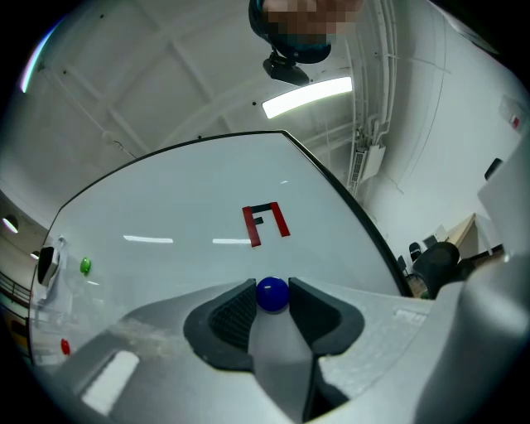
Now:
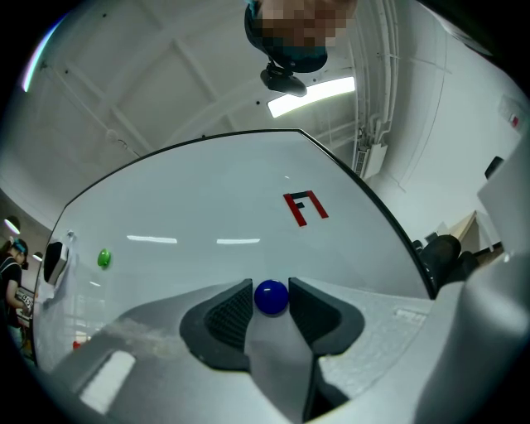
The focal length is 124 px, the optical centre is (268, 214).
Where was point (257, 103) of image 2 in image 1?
[254, 103]
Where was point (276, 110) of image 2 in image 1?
[270, 111]
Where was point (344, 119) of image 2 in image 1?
[342, 120]
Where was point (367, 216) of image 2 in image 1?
[342, 233]
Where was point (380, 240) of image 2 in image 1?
[355, 264]
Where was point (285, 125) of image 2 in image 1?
[280, 126]
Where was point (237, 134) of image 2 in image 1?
[216, 138]
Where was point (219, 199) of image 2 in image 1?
[178, 213]
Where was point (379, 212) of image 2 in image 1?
[361, 227]
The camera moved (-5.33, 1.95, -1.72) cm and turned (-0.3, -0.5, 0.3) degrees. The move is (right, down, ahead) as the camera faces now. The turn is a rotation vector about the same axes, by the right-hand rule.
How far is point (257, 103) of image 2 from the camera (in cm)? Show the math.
In image 1: (254, 103)
Lens distortion: too large to triangulate
Depth by eye ≈ 159.2 cm
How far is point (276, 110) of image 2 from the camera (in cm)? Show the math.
In image 1: (270, 111)
Lens distortion: too large to triangulate
Depth by eye ≈ 112.8 cm
